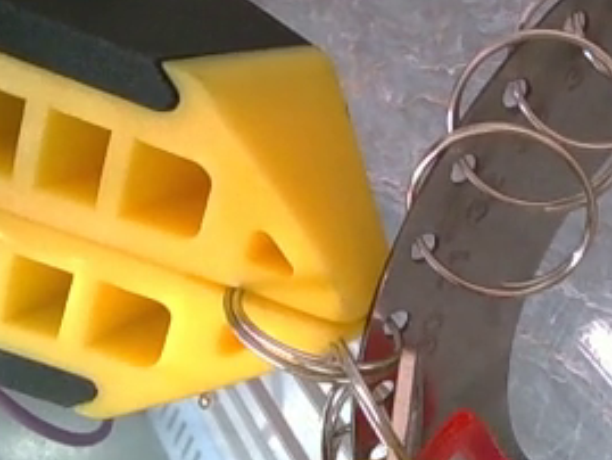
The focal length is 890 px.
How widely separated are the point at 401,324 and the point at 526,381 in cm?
22.5

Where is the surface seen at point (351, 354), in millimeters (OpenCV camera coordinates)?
(6, 15, 112)

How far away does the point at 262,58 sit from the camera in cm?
11.5

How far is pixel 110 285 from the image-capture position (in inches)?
4.61

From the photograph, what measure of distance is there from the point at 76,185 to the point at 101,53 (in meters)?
0.018

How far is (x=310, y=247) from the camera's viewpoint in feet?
0.360

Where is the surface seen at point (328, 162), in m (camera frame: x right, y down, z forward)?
(0.003, -0.009, 0.118)

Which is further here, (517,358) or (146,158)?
(517,358)

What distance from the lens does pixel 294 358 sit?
0.112 meters

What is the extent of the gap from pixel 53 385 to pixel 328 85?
0.179 feet

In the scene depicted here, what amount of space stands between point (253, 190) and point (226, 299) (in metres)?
0.014

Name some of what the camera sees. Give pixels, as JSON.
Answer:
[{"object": "small split rings", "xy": [585, 71]}]

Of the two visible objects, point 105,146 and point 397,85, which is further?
point 397,85

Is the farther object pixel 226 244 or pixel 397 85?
pixel 397 85

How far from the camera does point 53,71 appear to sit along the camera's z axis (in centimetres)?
10.6

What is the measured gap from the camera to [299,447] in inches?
17.03

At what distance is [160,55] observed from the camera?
104 mm

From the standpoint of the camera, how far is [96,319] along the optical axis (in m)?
0.119
